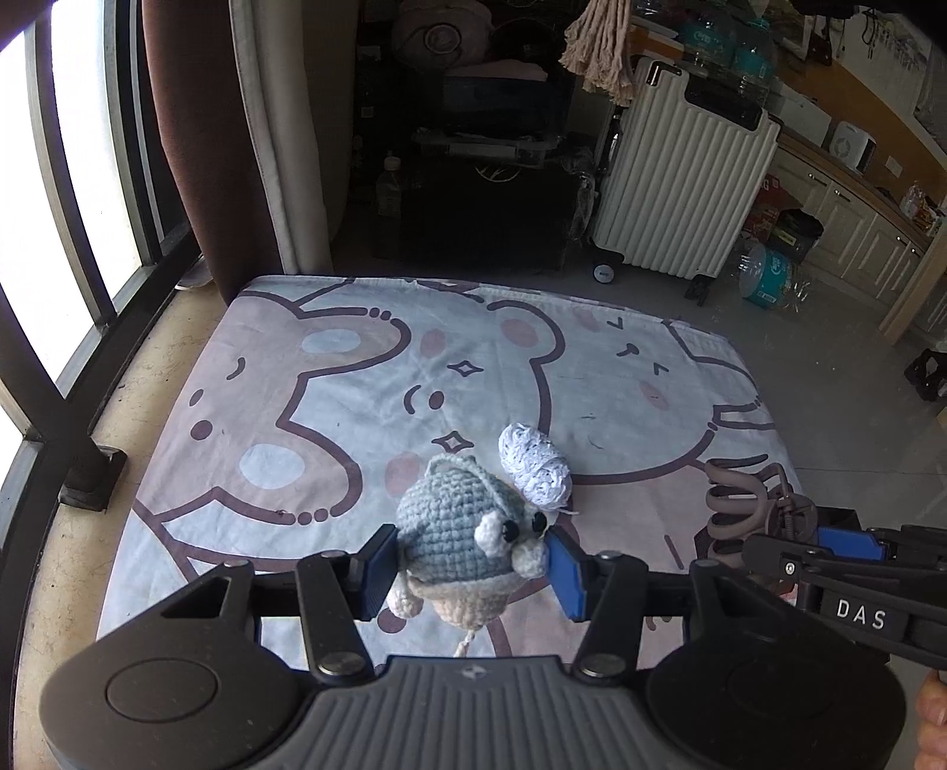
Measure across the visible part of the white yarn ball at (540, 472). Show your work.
True span ≈ 8.2 cm
Edges: (504, 430), (566, 503)
Span in pixels = √((566 − 504)² + (503 − 430)²) = 96 px
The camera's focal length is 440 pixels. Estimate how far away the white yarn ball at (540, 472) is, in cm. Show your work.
Distance = focal length × true span / span in pixels = 440 × 8.2 / 96 = 37.6 cm
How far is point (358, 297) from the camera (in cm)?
51.7
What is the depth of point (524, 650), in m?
0.30
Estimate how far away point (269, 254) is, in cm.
50.6
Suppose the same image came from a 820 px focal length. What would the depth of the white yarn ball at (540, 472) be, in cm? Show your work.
Distance = focal length × true span / span in pixels = 820 × 8.2 / 96 = 70.0 cm
